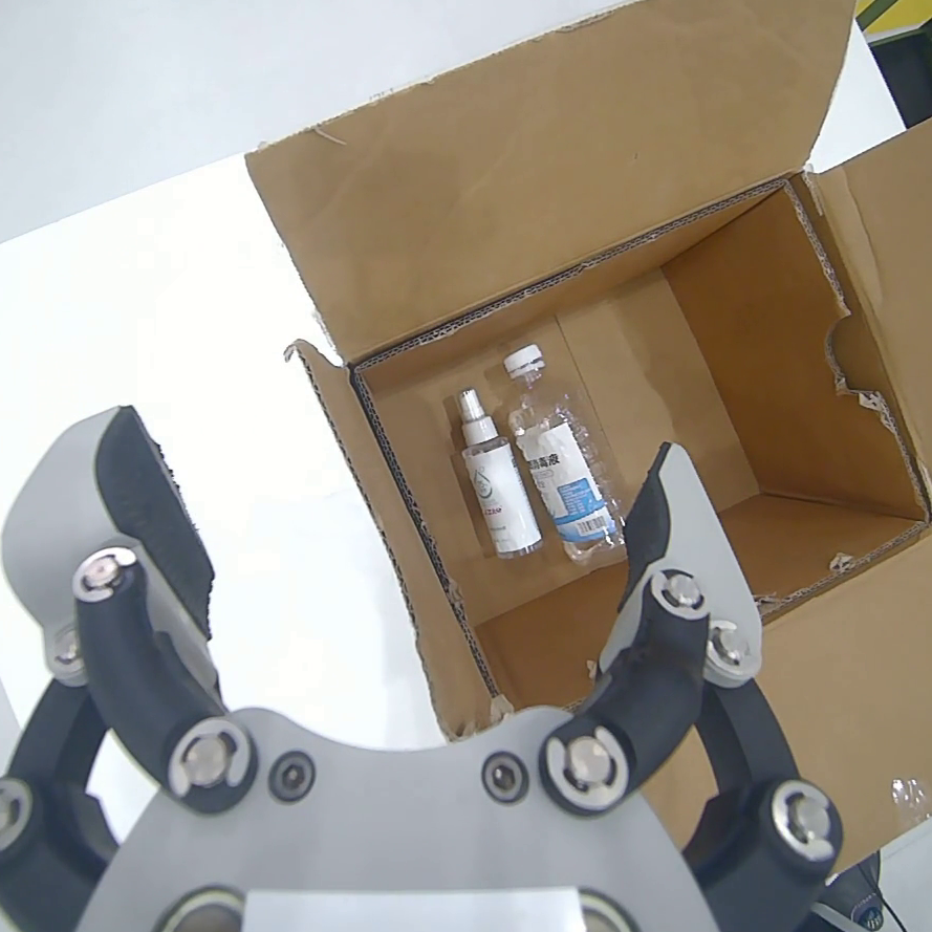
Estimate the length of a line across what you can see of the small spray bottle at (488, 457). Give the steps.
Physical size ≈ 13.9 cm
Edge pixels: (465, 390), (522, 553)
Size in the image = √((522 - 465)² + (553 - 390)²) = 173 px
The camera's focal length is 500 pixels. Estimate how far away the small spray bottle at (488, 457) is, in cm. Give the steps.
Distance = focal length · physical size / size in the image = 500 · 13.9 / 173 = 40.2 cm
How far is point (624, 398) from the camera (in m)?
0.440
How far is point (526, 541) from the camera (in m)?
0.401
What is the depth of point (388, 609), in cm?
43.7
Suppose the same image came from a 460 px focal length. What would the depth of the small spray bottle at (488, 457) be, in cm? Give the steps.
Distance = focal length · physical size / size in the image = 460 · 13.9 / 173 = 37.0 cm
